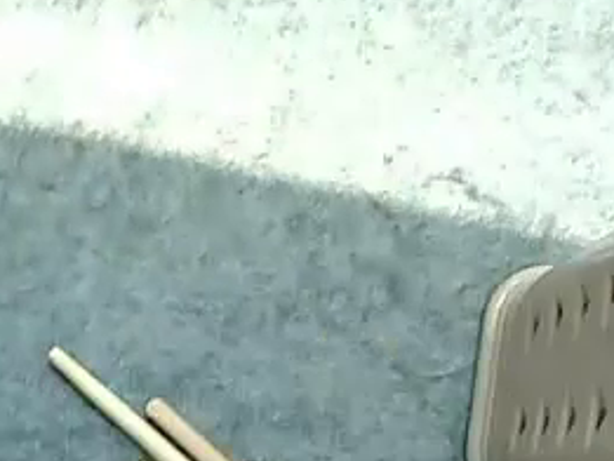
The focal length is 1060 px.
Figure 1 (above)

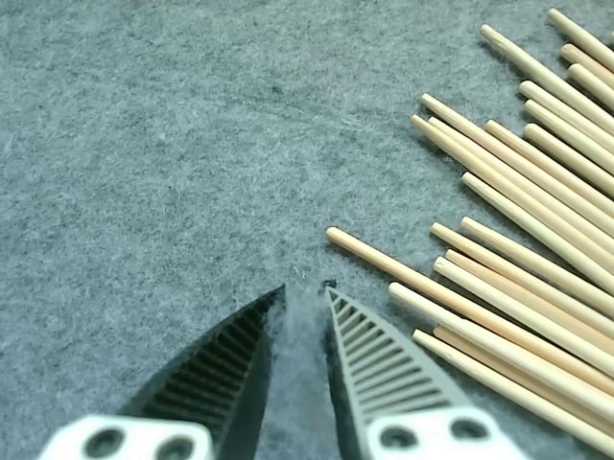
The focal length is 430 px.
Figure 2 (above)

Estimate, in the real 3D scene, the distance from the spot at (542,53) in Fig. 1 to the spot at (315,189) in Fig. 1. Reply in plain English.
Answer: Straight-line distance, the spot at (542,53) in Fig. 1 to the spot at (315,189) in Fig. 1: 7.9 centimetres.
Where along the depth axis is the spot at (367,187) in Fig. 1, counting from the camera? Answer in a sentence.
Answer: Judging by eye, the spot at (367,187) in Fig. 1 is 31.8 centimetres from the camera.
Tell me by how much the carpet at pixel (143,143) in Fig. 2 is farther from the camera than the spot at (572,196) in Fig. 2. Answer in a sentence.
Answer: Relative to the camera, the carpet at pixel (143,143) in Fig. 2 is deeper than the spot at (572,196) in Fig. 2 by 5.5 centimetres.
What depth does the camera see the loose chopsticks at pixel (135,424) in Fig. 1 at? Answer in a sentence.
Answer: The distance from the camera to the loose chopsticks at pixel (135,424) in Fig. 1 is 28.5 centimetres.
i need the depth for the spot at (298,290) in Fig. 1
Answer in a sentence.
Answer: From where the picture was taken, the spot at (298,290) in Fig. 1 is about 30.6 centimetres away.
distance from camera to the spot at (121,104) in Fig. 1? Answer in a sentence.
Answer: The distance between the lens and the spot at (121,104) in Fig. 1 is 31.3 centimetres.
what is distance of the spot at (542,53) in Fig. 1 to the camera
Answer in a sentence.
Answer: The distance between the lens and the spot at (542,53) in Fig. 1 is 33.6 centimetres.
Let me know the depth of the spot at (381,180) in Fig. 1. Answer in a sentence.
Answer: Seen from the camera, the spot at (381,180) in Fig. 1 lies at a depth of 31.9 centimetres.
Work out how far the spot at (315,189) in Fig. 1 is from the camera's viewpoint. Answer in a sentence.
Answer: The distance from the camera to the spot at (315,189) in Fig. 1 is 31.5 centimetres.
